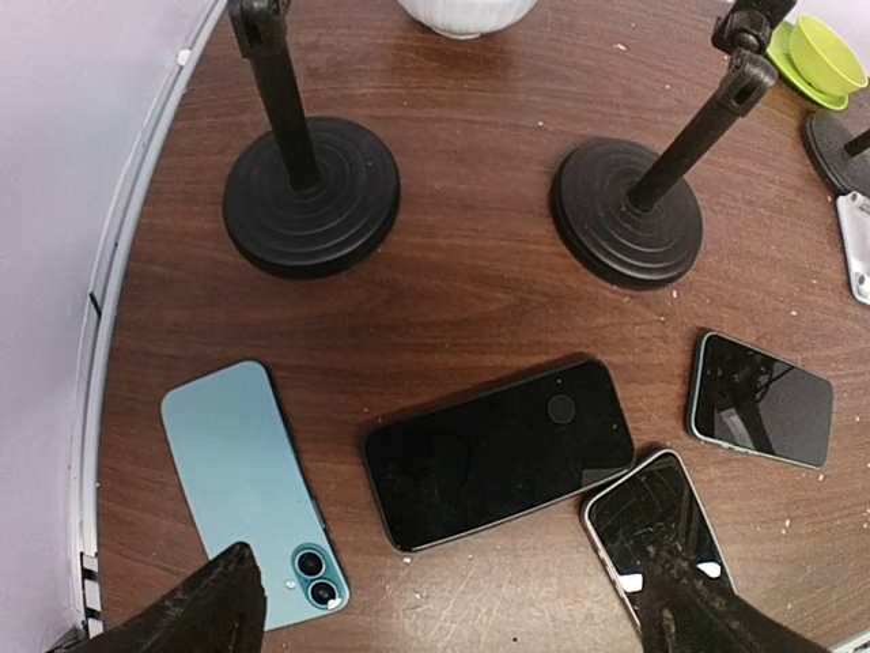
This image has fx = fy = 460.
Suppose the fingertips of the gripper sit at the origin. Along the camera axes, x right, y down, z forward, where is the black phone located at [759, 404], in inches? (8.4, -0.3, 6.7)
